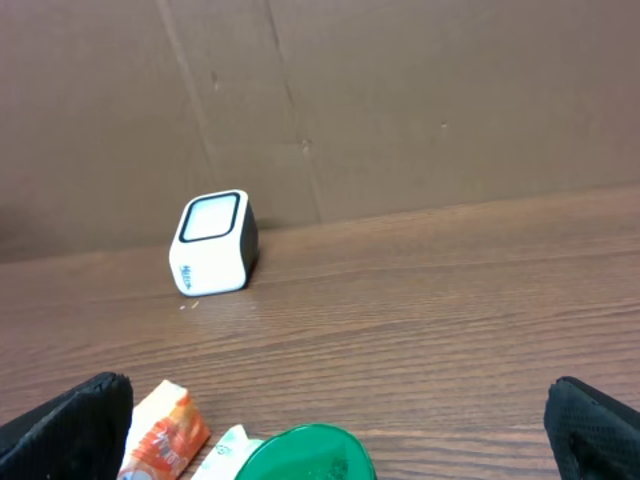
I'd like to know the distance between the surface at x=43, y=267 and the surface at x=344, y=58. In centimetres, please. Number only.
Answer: 61.1
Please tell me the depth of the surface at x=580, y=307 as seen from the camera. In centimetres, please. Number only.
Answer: 35.9
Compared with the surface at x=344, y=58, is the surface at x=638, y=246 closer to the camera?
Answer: Yes.
